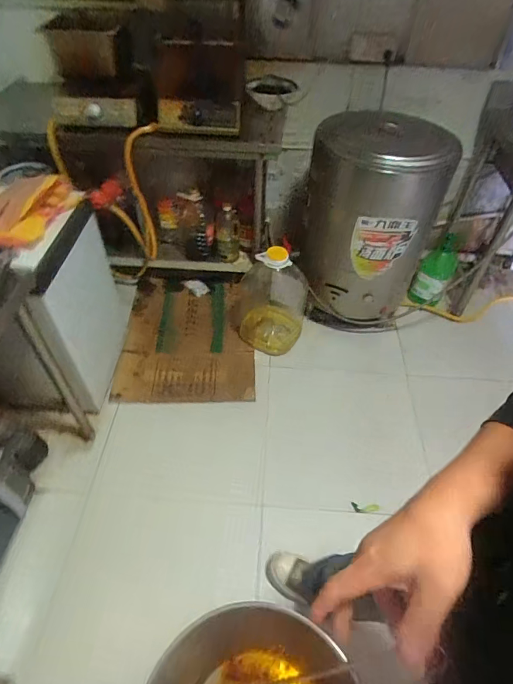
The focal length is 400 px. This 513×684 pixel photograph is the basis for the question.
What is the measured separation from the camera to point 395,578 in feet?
1.041

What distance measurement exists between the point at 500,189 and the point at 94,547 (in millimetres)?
2235

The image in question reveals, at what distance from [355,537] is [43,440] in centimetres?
112.0

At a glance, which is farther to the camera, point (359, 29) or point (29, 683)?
point (359, 29)

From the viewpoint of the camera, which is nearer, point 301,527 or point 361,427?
point 301,527

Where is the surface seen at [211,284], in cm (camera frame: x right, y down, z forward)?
(-22.1, -28.4, 199.4)

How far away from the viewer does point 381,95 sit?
5.188 feet

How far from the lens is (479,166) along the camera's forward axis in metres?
1.753

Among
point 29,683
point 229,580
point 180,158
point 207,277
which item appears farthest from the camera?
point 207,277

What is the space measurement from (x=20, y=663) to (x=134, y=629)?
0.292 meters

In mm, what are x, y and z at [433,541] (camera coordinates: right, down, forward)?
(142, 160, 323)

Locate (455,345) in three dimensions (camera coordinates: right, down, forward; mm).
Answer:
(939, 15, 1906)

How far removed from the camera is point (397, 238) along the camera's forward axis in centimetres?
146.4

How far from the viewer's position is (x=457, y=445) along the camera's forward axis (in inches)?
67.94

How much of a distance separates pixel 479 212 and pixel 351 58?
38.00 inches

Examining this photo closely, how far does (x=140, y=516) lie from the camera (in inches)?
53.38

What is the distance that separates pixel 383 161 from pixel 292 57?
53.3 cm

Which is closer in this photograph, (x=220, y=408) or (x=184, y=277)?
(x=220, y=408)

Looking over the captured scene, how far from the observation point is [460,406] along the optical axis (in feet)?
5.813

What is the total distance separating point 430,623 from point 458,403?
5.476 feet

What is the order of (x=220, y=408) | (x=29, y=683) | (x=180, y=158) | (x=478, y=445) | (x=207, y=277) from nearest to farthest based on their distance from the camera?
(x=478, y=445) < (x=29, y=683) < (x=180, y=158) < (x=220, y=408) < (x=207, y=277)

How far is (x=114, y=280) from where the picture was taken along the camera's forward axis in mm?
1915

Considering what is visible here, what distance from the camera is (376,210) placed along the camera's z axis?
152.1 cm
